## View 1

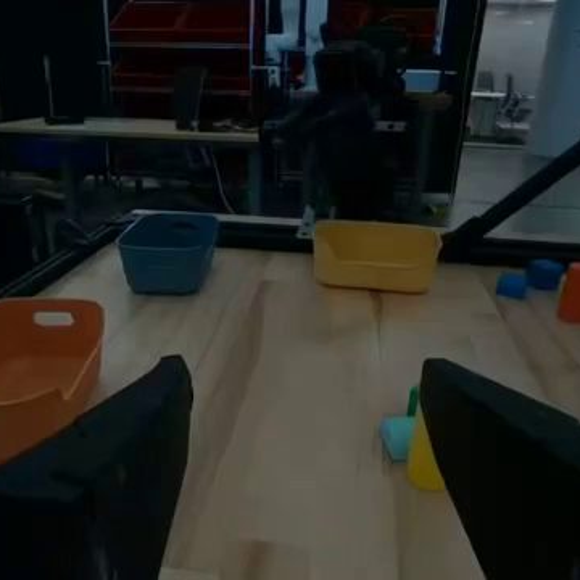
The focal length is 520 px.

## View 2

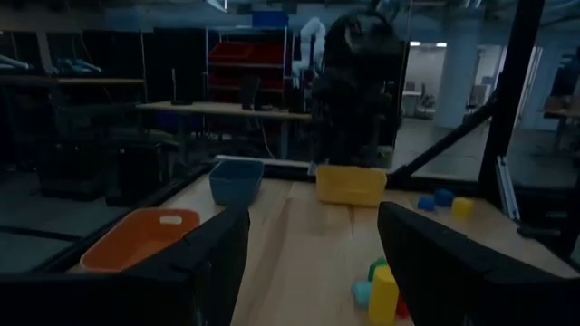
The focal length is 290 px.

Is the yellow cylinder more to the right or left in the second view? right
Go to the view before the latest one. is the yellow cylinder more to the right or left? right
